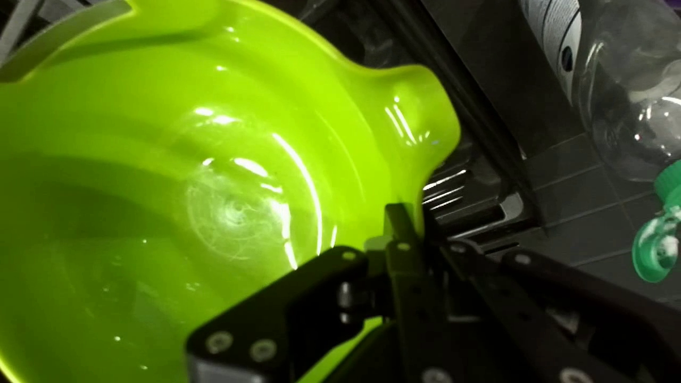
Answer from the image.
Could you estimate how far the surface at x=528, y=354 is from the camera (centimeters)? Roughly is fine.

8 cm

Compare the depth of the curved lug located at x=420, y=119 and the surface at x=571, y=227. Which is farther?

the surface at x=571, y=227

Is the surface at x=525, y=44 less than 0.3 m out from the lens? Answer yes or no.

no

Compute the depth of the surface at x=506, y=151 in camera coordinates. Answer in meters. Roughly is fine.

0.38 m

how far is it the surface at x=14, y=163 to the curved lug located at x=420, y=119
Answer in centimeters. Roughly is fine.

17 cm

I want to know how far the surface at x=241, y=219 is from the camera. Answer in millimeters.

209 mm

